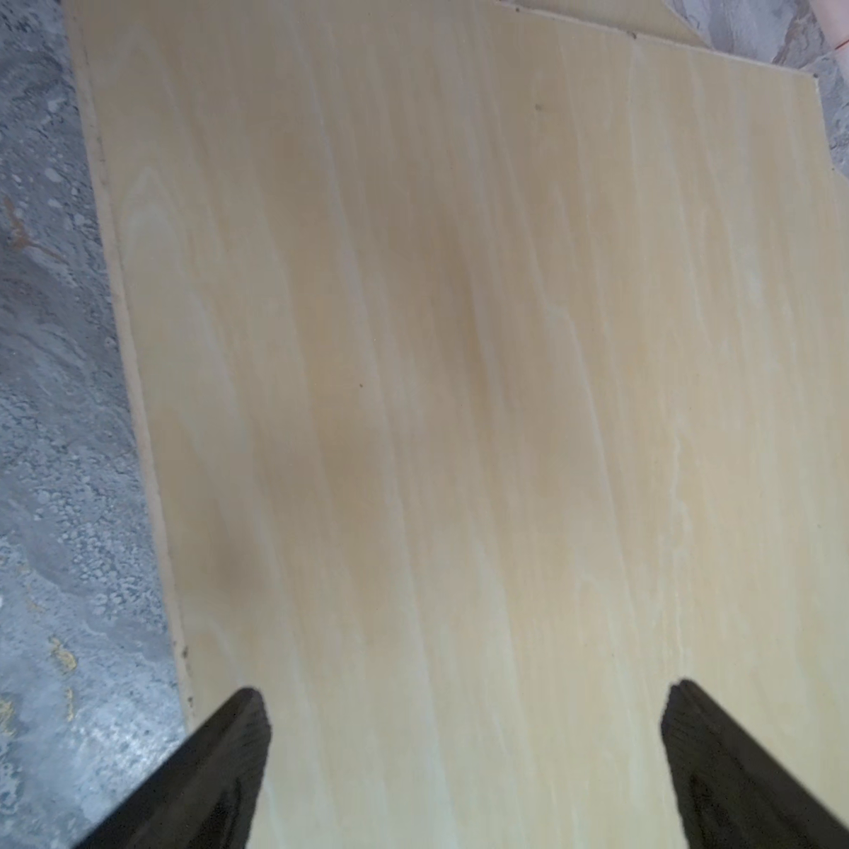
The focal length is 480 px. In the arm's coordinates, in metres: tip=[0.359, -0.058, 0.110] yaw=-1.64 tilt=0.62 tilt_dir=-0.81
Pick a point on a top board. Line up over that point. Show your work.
Top board: pixel (498, 331)
Going straight down, the gripper lands at: (389, 609)
Error right in the image ≈ 0.037 m
Error up in the image ≈ 0.081 m
Image right, in the arm's axes = (cos(yaw), sin(yaw)) = (cos(-1.64), sin(-1.64)) = (-0.069, -0.998)
Image up, in the arm's axes = (-sin(yaw), cos(yaw)) = (0.998, -0.069)
Move = error right * image right + error up * image up = 0.037 * (-0.069, -0.998) + 0.081 * (0.998, -0.069) = (0.078, -0.043) m
New position = tip + move = (0.359, -0.058) + (0.078, -0.043) = (0.437, -0.101) m
Length of the move = sqrt(0.078^2 + (-0.043)^2) = 0.089 m
Lined up already (within 0.02 m)? 0.089 >= 0.02, so no
